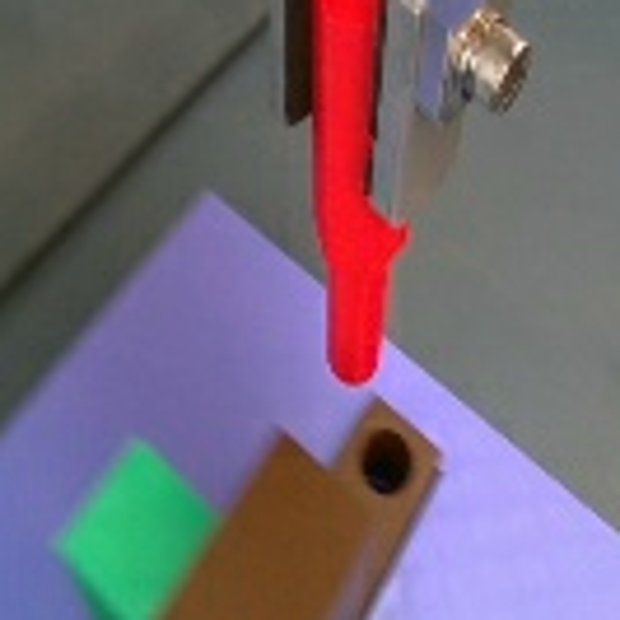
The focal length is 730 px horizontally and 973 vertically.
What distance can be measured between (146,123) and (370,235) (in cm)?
26.9

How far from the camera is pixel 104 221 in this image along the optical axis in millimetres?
377

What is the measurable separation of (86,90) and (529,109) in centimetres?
25.3

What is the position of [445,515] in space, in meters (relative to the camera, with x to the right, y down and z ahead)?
(0.048, 0.054, 0.261)

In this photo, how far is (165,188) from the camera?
1.274 ft

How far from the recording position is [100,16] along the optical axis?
37.5 centimetres

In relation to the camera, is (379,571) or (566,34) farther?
(566,34)

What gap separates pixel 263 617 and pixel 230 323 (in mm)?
139

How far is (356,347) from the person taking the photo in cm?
18.0

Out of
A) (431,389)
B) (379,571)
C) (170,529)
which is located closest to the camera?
(170,529)

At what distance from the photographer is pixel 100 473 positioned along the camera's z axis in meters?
0.26

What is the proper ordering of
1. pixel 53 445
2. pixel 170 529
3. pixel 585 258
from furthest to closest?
1. pixel 585 258
2. pixel 53 445
3. pixel 170 529

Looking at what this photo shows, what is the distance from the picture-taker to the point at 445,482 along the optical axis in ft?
0.87

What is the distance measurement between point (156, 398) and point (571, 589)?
0.510 ft

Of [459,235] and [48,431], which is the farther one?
[459,235]

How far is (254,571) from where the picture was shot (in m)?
0.16

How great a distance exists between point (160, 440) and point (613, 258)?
25.3 centimetres

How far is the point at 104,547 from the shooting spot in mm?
191

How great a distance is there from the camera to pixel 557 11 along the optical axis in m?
0.48

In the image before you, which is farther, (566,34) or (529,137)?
(566,34)

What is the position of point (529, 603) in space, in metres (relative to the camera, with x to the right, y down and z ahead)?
(0.074, 0.074, 0.249)

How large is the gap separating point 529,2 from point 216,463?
34.1 centimetres

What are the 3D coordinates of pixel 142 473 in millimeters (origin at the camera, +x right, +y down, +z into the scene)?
(-46, 33, 201)
